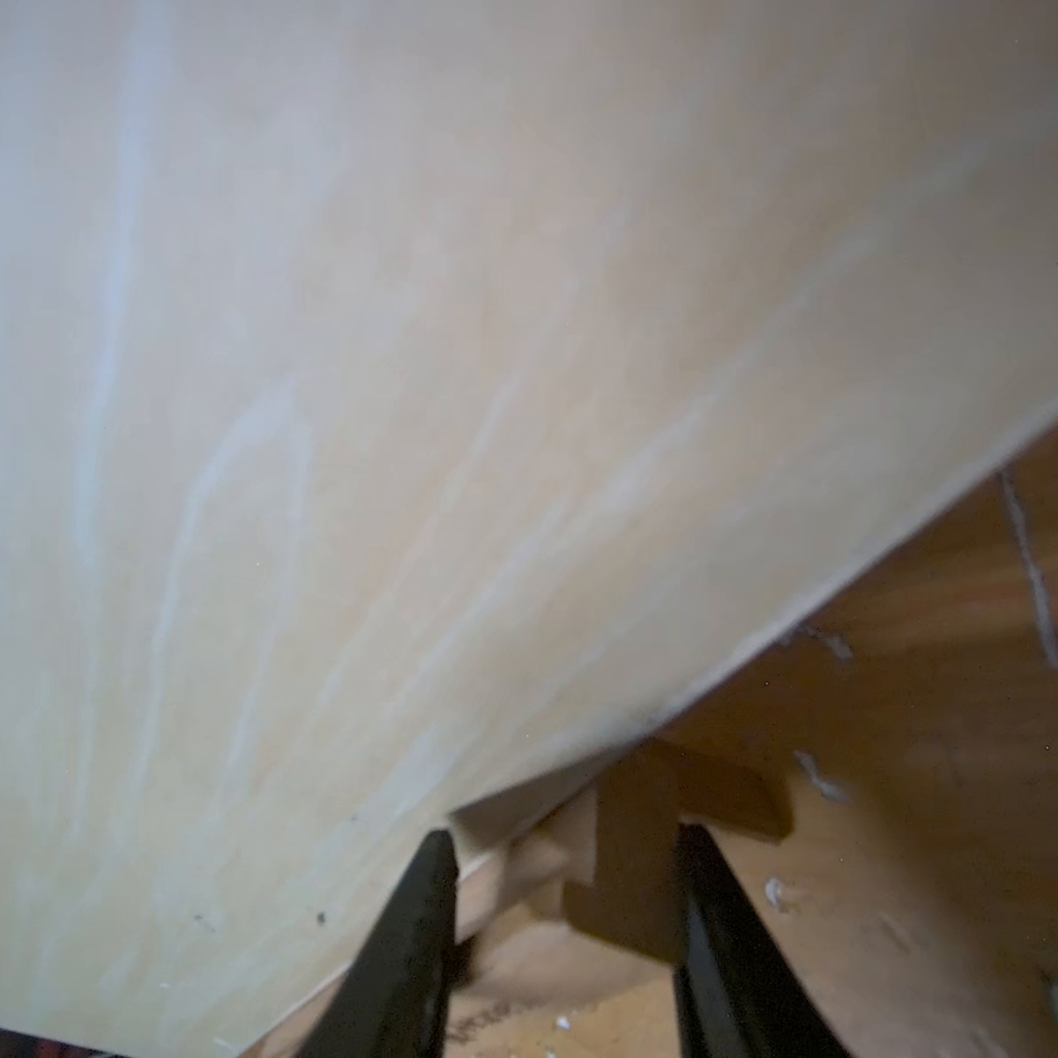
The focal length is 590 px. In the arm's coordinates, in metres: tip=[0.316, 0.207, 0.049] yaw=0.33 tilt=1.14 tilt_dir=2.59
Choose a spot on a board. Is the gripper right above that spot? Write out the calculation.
Board: pixel (312, 391)
Going straight down, the gripper lands at: (573, 868)
Error right in the picture: about 0.035 m, ignoring height (the point only appears left of the landing spot because of the viewpoint)
Error up in the picture: about 0.044 m
Picture right, in the arm's axes = (cos(yaw), sin(yaw)) = (cos(0.33), sin(0.33)) = (0.946, 0.324)
Picture up, in the arm's axes = (-sin(yaw), cos(yaw)) = (-0.324, 0.946)
Move = error right * picture right + error up * picture up = 0.035 * (0.946, 0.324) + 0.044 * (-0.324, 0.946) = (0.019, 0.053) m
Goal = tip + move = (0.316, 0.207) + (0.019, 0.053) = (0.335, 0.260) m
Length of the move = sqrt(0.019^2 + 0.053^2) = 0.056 m
Lined up (within 0.02 m)? 0.056 >= 0.02, so no
